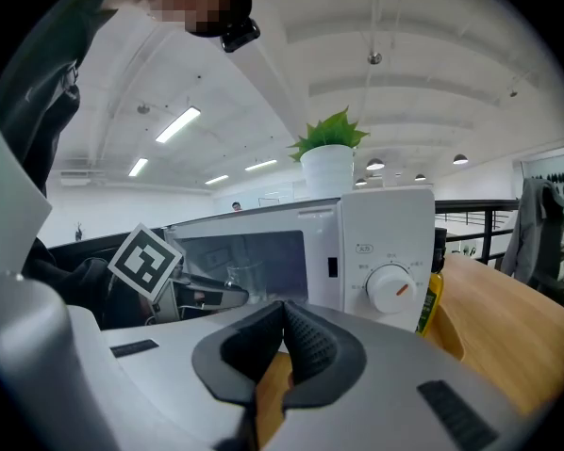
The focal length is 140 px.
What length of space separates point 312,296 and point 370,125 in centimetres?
515.8

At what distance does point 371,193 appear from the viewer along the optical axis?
3.92 inches

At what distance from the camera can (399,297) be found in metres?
0.09

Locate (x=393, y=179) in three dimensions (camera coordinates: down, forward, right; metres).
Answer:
(-2.033, 5.115, 4.822)

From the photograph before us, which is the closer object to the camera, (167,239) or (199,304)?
(199,304)

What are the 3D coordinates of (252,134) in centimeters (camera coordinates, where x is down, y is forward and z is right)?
(-280.3, 391.1, -90.4)

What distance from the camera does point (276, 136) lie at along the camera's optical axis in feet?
13.73

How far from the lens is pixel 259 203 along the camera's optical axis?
5516 mm

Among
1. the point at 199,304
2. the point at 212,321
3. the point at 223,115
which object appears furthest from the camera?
the point at 223,115

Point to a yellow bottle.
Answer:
(433,297)

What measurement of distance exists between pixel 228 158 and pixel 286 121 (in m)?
4.18

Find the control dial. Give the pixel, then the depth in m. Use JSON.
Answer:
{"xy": [391, 289], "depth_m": 0.087}

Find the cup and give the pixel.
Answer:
[243, 271]

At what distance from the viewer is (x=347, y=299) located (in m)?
0.12

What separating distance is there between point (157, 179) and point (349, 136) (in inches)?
256.28

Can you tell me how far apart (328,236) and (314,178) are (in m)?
0.14

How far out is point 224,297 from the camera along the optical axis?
0.18 metres

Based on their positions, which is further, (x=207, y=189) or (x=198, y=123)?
(x=207, y=189)

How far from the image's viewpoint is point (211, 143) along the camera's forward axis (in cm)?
389.1

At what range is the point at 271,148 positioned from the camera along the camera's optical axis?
476.3 cm
